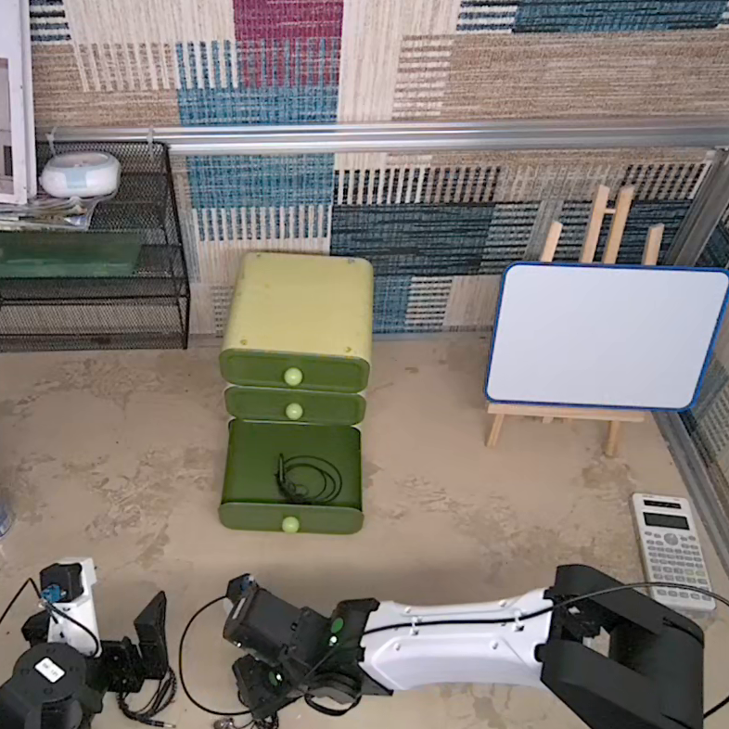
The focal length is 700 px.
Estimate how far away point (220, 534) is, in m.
0.992
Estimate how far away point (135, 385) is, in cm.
117.2
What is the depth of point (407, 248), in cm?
113.5
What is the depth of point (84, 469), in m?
1.066
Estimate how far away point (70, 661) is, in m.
0.575
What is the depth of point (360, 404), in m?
0.976
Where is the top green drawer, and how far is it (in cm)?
(261, 370), 92.3 cm
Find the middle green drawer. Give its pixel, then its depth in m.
(262, 402), 0.983 m
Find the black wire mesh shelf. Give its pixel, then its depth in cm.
(93, 271), 95.5 cm
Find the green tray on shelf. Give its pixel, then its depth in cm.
(38, 258), 95.1 cm
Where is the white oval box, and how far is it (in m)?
(83, 172), 0.877 m
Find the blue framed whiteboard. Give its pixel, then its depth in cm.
(575, 334), 98.6 cm
